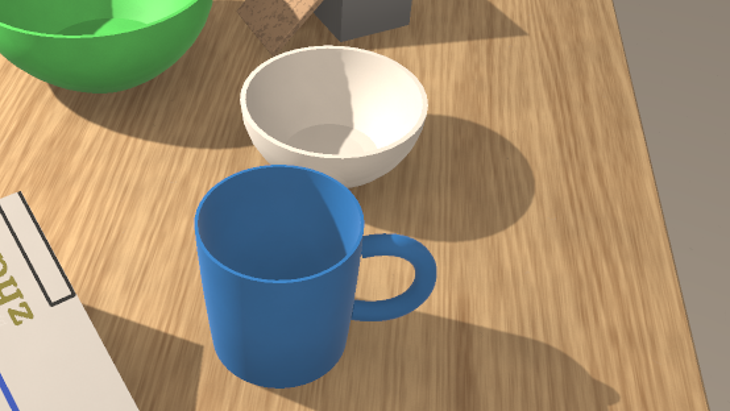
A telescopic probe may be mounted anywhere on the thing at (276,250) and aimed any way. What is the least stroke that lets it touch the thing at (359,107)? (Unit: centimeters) 4.8 cm.
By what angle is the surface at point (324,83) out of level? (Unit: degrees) 63 degrees.
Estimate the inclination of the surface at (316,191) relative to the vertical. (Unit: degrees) 1 degree.
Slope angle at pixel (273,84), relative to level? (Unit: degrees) 73 degrees.
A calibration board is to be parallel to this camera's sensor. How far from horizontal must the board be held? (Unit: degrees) 47 degrees.
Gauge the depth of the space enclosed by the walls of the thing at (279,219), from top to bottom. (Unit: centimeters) 7.4 cm.
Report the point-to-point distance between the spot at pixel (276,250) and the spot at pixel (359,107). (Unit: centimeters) 14.3 cm.
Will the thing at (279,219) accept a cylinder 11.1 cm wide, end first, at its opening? No.
